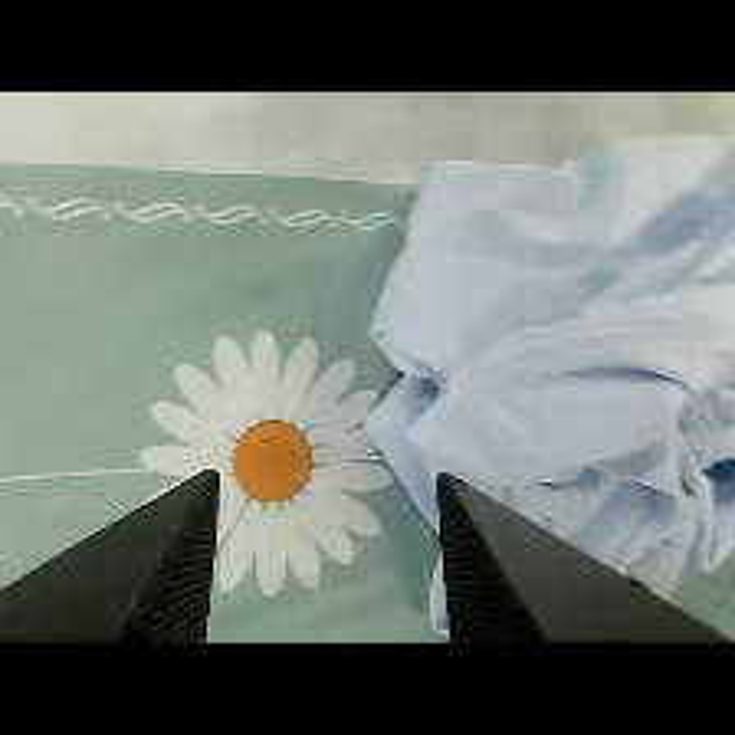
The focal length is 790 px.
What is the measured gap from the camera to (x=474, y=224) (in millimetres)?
398

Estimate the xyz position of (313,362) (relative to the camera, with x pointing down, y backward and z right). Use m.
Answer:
(-0.008, -0.372, -0.014)

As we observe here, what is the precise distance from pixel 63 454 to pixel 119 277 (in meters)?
0.08

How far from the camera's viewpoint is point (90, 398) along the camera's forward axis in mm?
337

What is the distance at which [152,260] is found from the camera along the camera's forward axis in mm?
347

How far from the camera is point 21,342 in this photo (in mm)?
328

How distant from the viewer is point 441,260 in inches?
15.45

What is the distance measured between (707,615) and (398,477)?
0.21 meters

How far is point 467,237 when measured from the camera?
39.7 centimetres

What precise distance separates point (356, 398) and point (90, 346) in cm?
12.4

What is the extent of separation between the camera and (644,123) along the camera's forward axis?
440 mm

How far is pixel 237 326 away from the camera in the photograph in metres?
0.36

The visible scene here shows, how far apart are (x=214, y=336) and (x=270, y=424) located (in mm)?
48

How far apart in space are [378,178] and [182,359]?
0.13m

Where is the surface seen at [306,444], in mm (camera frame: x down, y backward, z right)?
(30, -369, -17)

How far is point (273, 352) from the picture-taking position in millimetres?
365

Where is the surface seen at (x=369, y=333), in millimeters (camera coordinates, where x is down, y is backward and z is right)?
(-23, -382, 13)
